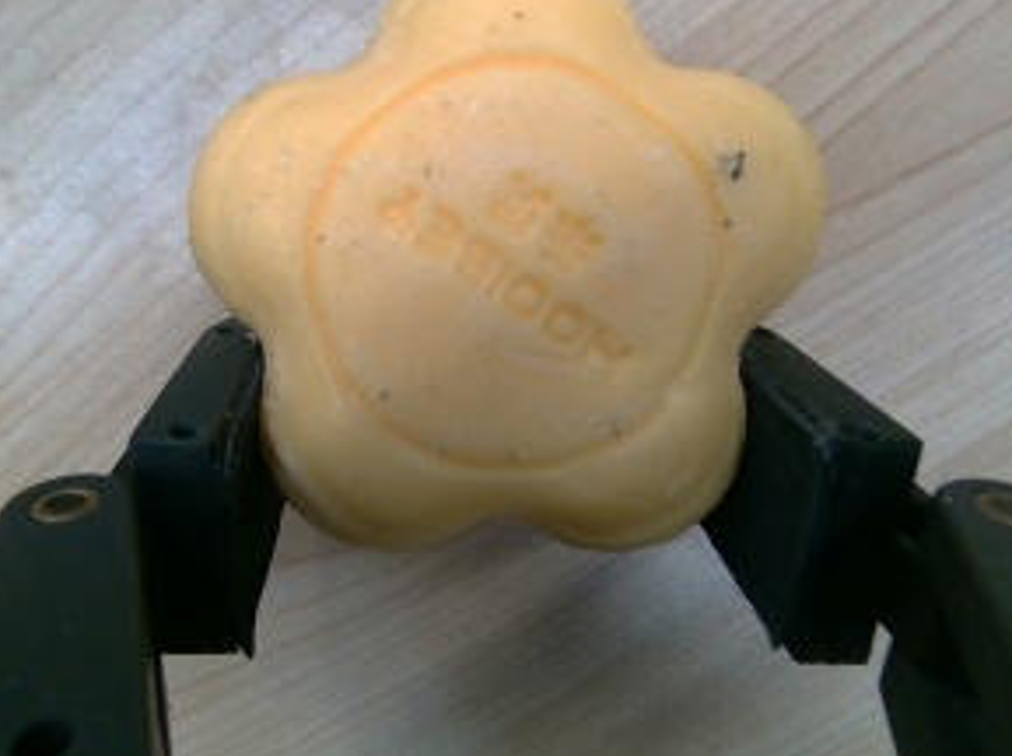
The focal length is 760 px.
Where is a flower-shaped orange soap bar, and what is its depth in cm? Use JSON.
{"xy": [506, 211], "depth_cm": 6.7}
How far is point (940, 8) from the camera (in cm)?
10.3
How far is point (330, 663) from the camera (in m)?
0.125
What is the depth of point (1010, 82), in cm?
10.4
